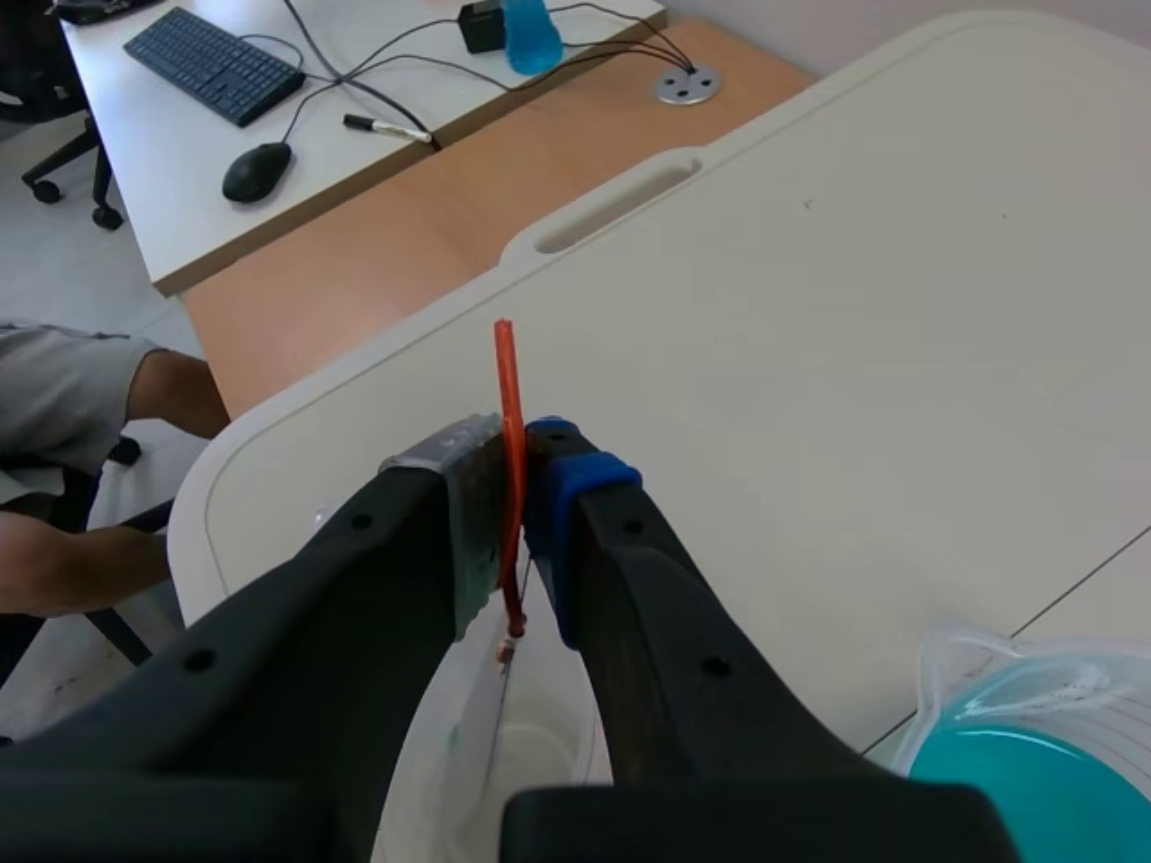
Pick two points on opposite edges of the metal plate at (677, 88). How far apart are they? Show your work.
Actual size ≈ 6.8 cm
Edge pixels: (657, 85), (718, 85)
Apparent size = 718 − 657 = 61 px
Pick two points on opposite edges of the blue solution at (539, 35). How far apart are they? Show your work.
Actual size ≈ 6.1 cm
Edge pixels: (506, 38), (558, 34)
Apparent size = √((558 − 506)² + (38 − 34)²) = 52 px
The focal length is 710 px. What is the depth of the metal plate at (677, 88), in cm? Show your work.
Depth = focal length × actual size / apparent size = 710 × 6.8 / 61 = 79.1 cm
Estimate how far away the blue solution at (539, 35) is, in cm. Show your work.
Depth = focal length × actual size / apparent size = 710 × 6.1 / 52 = 83.3 cm
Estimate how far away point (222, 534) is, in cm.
30.1
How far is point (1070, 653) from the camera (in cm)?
14.8
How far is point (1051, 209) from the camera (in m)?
0.315
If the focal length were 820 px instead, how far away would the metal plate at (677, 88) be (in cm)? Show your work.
Depth = focal length × actual size / apparent size = 820 × 6.8 / 61 = 91.4 cm
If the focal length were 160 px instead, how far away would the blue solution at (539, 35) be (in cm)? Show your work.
Depth = focal length × actual size / apparent size = 160 × 6.1 / 52 = 18.8 cm
